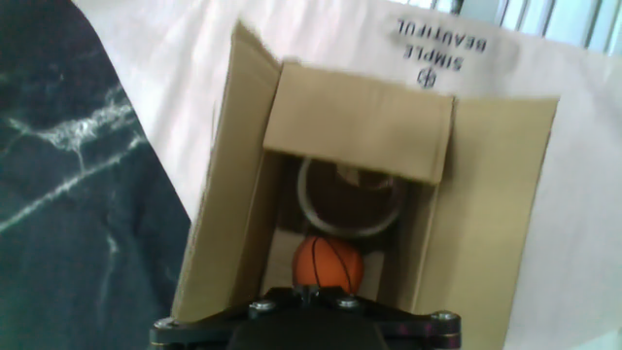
What distance separates the point at 542,203 from the orange ball at pixel 329,264?
1: 8 cm
2: 13 cm
3: 20 cm
4: 5 cm
3
Which one is farther, camera-wise: the orange ball at pixel 329,264 or the point at 542,203?
1: the point at 542,203
2: the orange ball at pixel 329,264
1
Give the depth of the point at 464,172 relative to the camera.
1: 50 cm
2: 25 cm
2
Depth estimate for the point at 97,64, please.
1: 42 cm
2: 19 cm
3: 29 cm
1
What distance separates the point at 5,25 from the camera?
1: 25 cm
2: 42 cm
2
Please report the distance between the lens and the point at 66,177.
1: 42 cm
2: 75 cm
1
